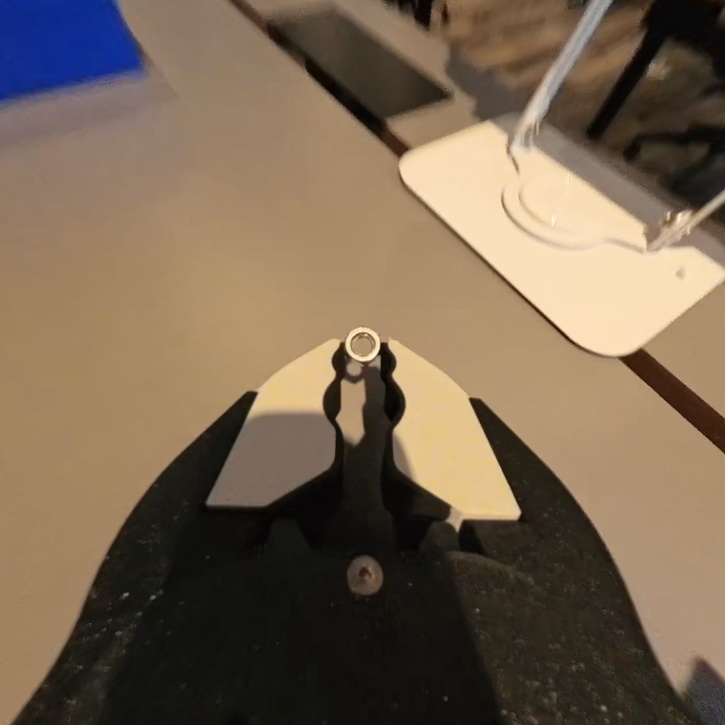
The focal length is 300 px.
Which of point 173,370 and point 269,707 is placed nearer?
point 269,707

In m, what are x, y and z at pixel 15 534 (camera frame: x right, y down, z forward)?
(-0.158, 0.078, 0.138)

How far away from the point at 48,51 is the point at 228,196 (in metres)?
0.220

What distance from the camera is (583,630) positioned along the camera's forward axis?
4.3 centimetres

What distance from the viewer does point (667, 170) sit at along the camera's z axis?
1587 millimetres

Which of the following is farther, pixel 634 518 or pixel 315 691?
pixel 634 518

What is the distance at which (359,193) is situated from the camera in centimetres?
24.7

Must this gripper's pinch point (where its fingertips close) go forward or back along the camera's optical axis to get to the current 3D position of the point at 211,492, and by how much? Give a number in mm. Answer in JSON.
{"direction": "back", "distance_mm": 79}

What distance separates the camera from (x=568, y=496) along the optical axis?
0.212ft

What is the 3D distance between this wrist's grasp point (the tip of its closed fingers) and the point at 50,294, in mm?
208

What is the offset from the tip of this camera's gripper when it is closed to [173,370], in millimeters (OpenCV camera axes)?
(-108, 15, 33)

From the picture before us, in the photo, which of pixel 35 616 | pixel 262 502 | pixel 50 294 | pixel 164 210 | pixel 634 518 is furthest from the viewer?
pixel 164 210

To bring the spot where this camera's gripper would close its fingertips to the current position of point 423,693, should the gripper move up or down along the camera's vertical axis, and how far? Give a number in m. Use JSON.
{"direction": "down", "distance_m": 0.052}

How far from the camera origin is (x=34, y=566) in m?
0.133

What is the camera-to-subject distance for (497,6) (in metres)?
2.447

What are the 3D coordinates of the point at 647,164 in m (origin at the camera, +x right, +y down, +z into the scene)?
(1.510, -1.052, 1.613)

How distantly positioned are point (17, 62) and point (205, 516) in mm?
441

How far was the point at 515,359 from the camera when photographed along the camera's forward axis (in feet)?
0.616

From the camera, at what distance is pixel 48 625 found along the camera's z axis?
0.409ft

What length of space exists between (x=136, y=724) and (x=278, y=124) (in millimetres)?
366

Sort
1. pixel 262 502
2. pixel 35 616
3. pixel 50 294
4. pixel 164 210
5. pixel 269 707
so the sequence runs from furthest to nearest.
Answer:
pixel 164 210 → pixel 50 294 → pixel 35 616 → pixel 262 502 → pixel 269 707

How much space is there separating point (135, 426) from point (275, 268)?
12.6cm

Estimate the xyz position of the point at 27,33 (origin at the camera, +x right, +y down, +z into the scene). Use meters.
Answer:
(-0.278, -0.273, 0.252)

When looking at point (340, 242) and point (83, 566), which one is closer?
point (83, 566)

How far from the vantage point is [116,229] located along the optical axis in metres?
0.220

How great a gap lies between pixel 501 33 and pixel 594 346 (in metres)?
3.270

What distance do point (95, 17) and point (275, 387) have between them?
1.332ft
